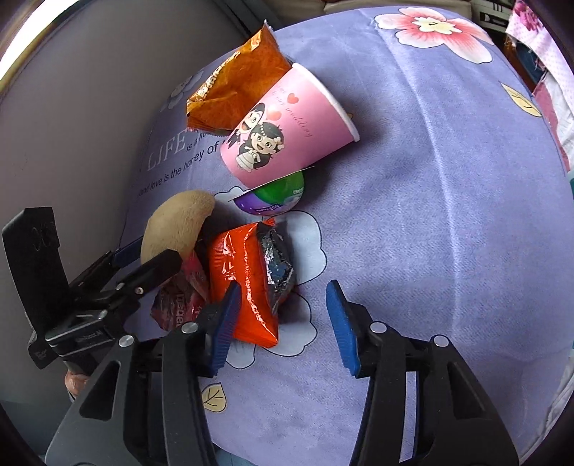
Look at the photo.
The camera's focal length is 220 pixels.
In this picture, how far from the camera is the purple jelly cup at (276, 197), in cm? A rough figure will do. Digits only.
14

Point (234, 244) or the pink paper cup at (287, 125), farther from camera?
point (234, 244)

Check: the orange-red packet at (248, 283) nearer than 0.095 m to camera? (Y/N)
N

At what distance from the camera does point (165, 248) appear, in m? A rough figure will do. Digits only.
0.15

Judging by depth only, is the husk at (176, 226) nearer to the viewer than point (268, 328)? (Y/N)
N

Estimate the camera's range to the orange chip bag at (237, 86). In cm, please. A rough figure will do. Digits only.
16

